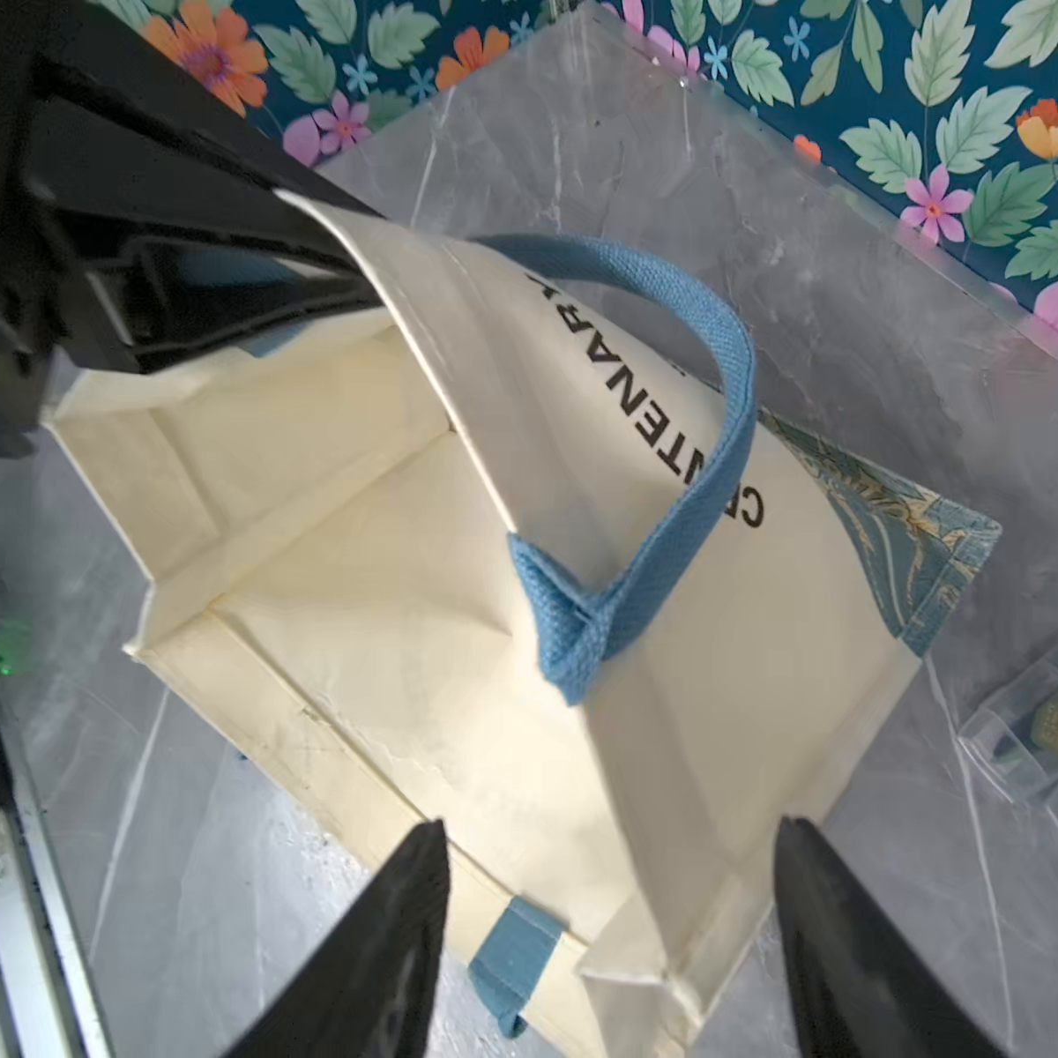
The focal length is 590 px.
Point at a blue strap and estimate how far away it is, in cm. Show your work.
Position in the image: (512, 957)
Endpoints: (477, 953), (539, 977)
Size in the image = sqrt((539 - 477)**2 + (977 - 953)**2) = 66 px
Actual size ~ 3.0 cm
Distance from the camera = focal length * actual size / size in the image = 590 * 3.0 / 66 = 26.8 cm
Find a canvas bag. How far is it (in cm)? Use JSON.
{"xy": [371, 497], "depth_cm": 33.1}
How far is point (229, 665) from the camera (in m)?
0.27
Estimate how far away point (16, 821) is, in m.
0.38
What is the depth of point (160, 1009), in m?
0.33
